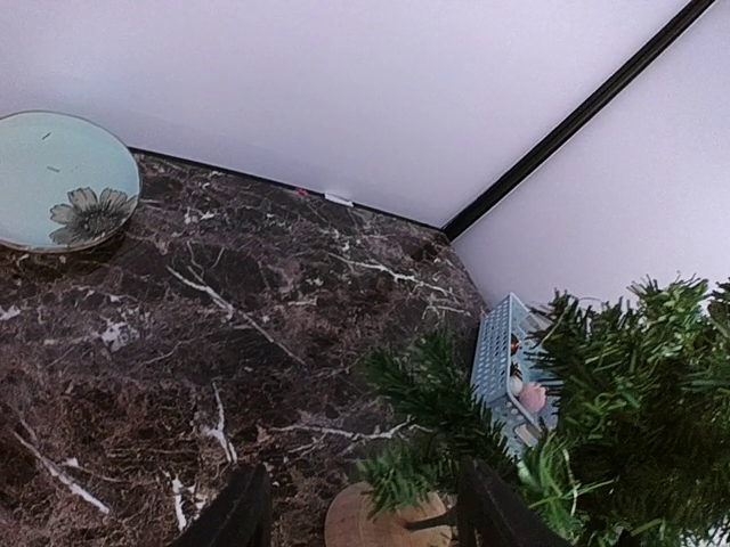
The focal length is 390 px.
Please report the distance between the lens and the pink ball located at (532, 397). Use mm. 608 millimeters.
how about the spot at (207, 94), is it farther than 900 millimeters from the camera Nope.
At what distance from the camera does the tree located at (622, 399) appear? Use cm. 13.5 centimeters.
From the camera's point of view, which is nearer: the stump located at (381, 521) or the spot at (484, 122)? The stump located at (381, 521).
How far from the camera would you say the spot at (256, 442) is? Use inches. 12.0 inches.
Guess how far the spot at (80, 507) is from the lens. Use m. 0.182 meters.
